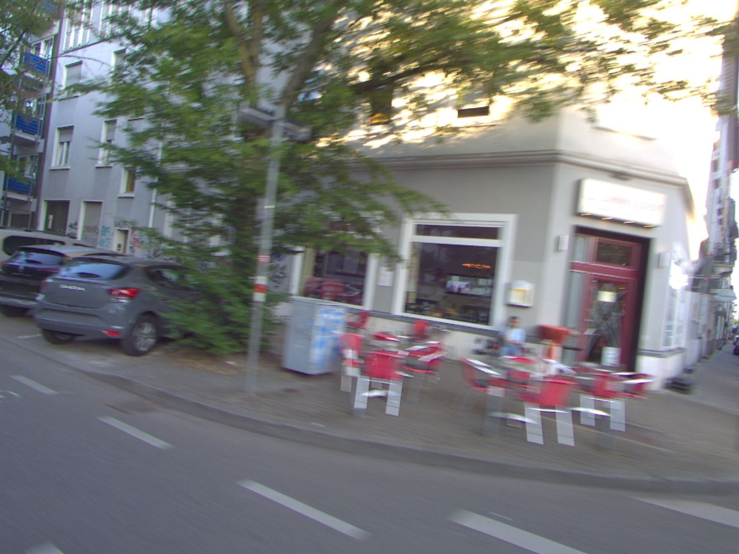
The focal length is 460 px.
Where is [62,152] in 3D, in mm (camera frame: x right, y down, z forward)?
(-14672, -5718, 22192)

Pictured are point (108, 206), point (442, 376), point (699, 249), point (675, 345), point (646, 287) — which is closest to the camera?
point (442, 376)

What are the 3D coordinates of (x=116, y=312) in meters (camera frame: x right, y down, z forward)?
(-3.76, 0.51, 6.84)

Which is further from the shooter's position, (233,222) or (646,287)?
(646,287)

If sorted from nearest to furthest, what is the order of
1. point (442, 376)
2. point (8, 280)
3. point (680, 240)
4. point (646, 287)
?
1. point (442, 376)
2. point (8, 280)
3. point (646, 287)
4. point (680, 240)

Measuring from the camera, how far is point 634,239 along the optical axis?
33.4 feet

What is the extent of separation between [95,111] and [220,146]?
145 centimetres

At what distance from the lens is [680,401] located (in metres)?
9.09

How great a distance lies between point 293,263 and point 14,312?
648 cm

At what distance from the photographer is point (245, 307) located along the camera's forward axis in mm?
7057

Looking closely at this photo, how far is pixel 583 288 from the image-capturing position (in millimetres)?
10002

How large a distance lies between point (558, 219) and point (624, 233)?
1649mm

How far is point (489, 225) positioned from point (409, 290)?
2.59 meters

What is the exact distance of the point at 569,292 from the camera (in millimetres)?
9586

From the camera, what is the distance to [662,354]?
1015 cm

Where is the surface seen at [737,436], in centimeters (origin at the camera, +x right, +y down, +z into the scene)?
(575, 239, 695)

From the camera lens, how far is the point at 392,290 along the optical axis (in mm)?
11499

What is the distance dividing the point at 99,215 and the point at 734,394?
75.4ft

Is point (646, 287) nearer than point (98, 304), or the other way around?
point (98, 304)

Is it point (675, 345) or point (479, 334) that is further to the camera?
point (675, 345)

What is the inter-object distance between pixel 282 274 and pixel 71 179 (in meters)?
13.7

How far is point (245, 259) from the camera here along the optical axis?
7.31 meters

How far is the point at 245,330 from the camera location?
6.97 m
